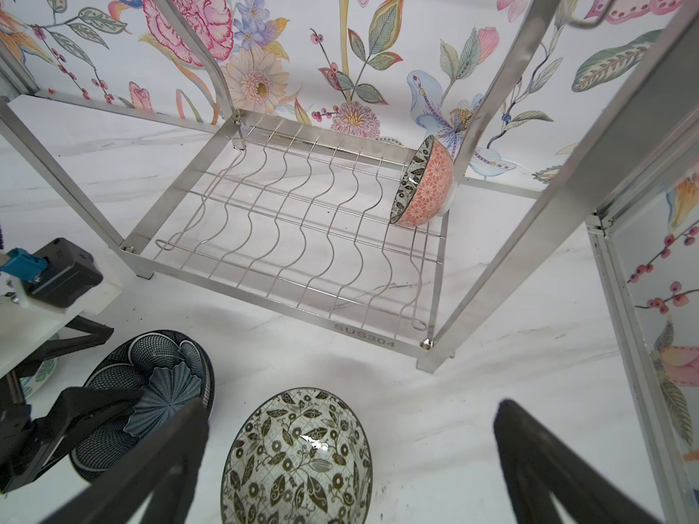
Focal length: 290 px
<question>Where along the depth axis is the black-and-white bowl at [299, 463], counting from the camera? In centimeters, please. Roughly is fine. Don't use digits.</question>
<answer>twenty-eight centimetres</answer>
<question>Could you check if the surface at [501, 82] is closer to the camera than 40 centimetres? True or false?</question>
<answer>true</answer>
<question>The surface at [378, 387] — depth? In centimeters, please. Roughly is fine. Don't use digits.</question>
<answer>thirty-four centimetres</answer>
